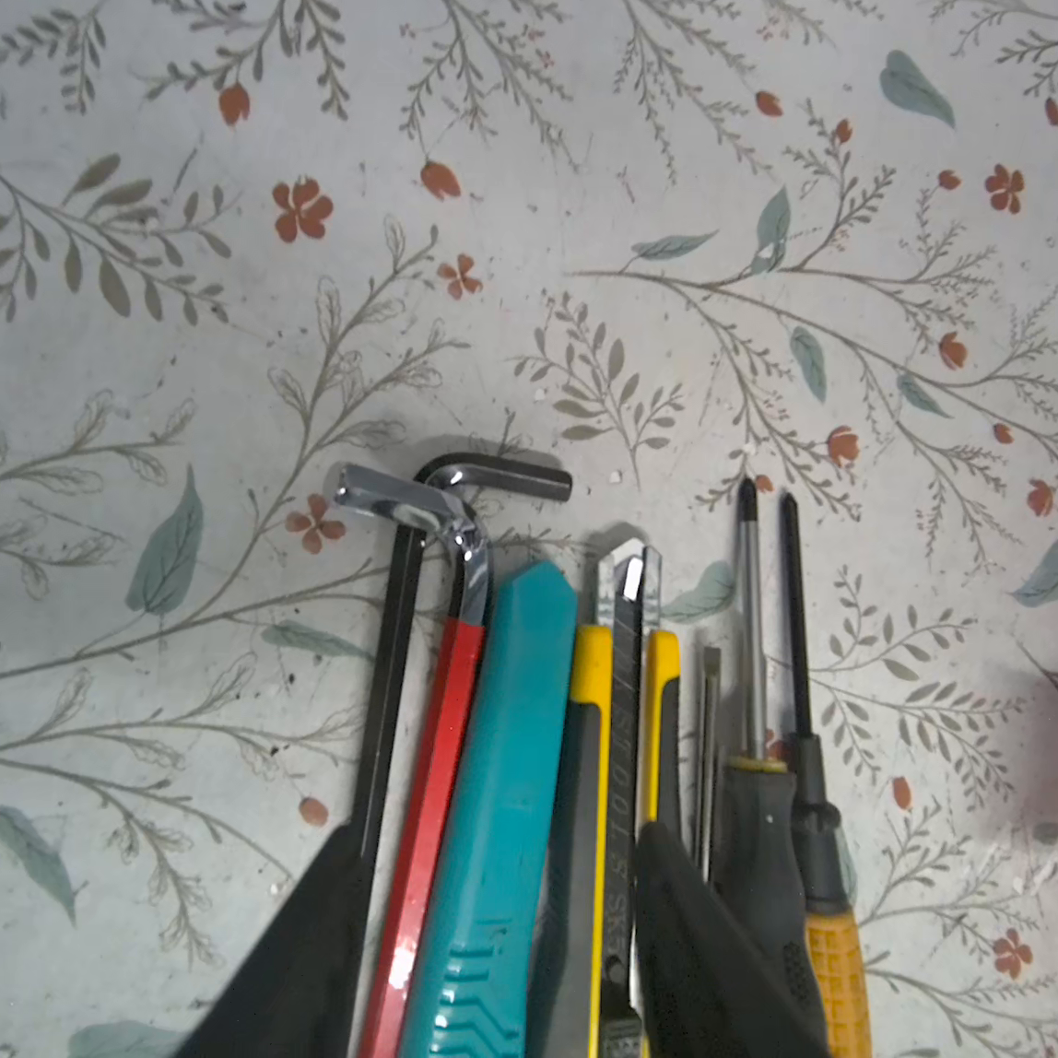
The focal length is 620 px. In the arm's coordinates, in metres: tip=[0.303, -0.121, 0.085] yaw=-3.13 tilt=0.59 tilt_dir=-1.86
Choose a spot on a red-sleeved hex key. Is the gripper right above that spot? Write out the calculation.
Red-sleeved hex key: at (433, 747)
Where the gripper would land: (440, 747)
Error right in the image ≈ -0.001 m
Error up in the image ≈ -0.001 m
Image right, in the arm's axes = (cos(yaw), sin(yaw)) = (cos(-3.13), sin(-3.13)) = (-1.000, -0.012)
Image up, in the arm's axes = (-sin(yaw), cos(yaw)) = (0.012, -1.000)
Move = error right × image right + error up × image up = -0.001 × (-1.000, -0.012) + (-0.001) × (0.012, -1.000) = (0.001, 0.001) m
Goal = tip + move = (0.303, -0.121) + (0.001, 0.001) = (0.304, -0.120) m
Length of the move = √(0.001² + 0.001²) = 0.001 m
Lined up (within 0.02 m)? 0.001 < 0.02, so yes
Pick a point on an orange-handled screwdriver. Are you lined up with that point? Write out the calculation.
Orange-handled screwdriver: at (832, 958)
Where the gripper would land: (440, 747)
Error right in the image ≈ 0.103 m
Error up in the image ≈ -0.055 m
Image right, in the arm's axes = (cos(yaw), sin(yaw)) = (cos(-3.13), sin(-3.13)) = (-1.000, -0.012)
Image up, in the arm's axes = (-sin(yaw), cos(yaw)) = (0.012, -1.000)
Move = error right × image right + error up × image up = 0.103 × (-1.000, -0.012) + (-0.055) × (0.012, -1.000) = (-0.104, 0.054) m
Goal = tip + move = (0.303, -0.121) + (-0.104, 0.054) = (0.199, -0.067) m
Length of the move = √((-0.104)² + 0.054²) = 0.117 m
Lined up (within 0.02 m)? 0.117 ≥ 0.02, so no
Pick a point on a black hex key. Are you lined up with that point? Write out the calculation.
Black hex key: at (390, 681)
Where the gripper would land: (440, 747)
Error right in the image ≈ -0.013 m
Error up in the image ≈ 0.015 m
Image right, in the arm's axes = (cos(yaw), sin(yaw)) = (cos(-3.13), sin(-3.13)) = (-1.000, -0.012)
Image up, in the arm's axes = (-sin(yaw), cos(yaw)) = (0.012, -1.000)
Move = error right × image right + error up × image up = -0.013 × (-1.000, -0.012) + 0.015 × (0.012, -1.000) = (0.013, -0.015) m
Goal = tip + move = (0.303, -0.121) + (0.013, -0.015) = (0.316, -0.136) m
Length of the move = √(0.013² + (-0.015)²) = 0.01985 m
Lined up (within 0.02 m)? 0.01985 < 0.02, so yes
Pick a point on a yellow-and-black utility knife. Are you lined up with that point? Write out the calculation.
Yellow-and-black utility knife: at (594, 766)
Where the gripper would land: (440, 747)
Error right in the image ≈ 0.040 m
Error up in the image ≈ -0.006 m
Image right, in the arm's axes = (cos(yaw), sin(yaw)) = (cos(-3.13), sin(-3.13)) = (-1.000, -0.012)
Image up, in the arm's axes = (-sin(yaw), cos(yaw)) = (0.012, -1.000)
Move = error right × image right + error up × image up = 0.040 × (-1.000, -0.012) + (-0.006) × (0.012, -1.000) = (-0.040, 0.006) m
Goal = tip + move = (0.303, -0.121) + (-0.040, 0.006) = (0.263, -0.115) m
Length of the move = √((-0.040)² + 0.006²) = 0.040 m
Lined up (within 0.02 m)? 0.040 ≥ 0.02, so no
